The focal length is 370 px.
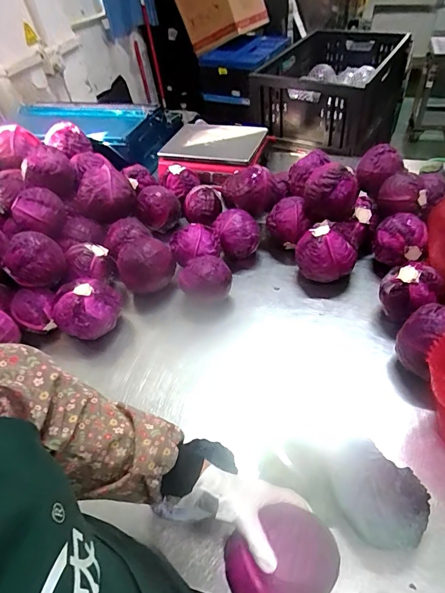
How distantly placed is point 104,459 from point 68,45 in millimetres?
2137

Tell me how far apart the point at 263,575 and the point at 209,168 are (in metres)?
1.04

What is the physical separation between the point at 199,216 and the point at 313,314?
1.366 ft

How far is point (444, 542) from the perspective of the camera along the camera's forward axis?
0.47 m

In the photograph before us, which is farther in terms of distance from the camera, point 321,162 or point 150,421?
point 321,162

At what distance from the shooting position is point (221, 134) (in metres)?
1.29

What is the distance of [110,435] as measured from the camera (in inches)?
16.39

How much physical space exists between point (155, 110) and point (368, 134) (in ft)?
2.49

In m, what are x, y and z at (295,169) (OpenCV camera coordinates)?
(0.182, -0.308, 0.944)

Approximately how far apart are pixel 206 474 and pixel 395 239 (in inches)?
25.62

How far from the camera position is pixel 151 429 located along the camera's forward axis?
433 mm

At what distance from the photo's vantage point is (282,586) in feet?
1.18

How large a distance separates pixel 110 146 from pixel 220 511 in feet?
3.78

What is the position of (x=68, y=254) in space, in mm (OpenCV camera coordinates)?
(-339, -90, 875)

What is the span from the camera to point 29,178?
99.6 cm

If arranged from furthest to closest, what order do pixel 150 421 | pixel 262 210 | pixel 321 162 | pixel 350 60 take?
pixel 350 60 → pixel 262 210 → pixel 321 162 → pixel 150 421

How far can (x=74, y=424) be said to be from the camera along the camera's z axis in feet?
1.31

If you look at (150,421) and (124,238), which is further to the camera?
(124,238)

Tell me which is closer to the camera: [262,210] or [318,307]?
[318,307]

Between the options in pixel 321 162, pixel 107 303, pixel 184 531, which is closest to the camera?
pixel 184 531

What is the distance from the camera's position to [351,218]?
887 mm

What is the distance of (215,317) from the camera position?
86.8cm

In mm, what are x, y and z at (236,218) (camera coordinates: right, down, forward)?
(36, -182, 907)
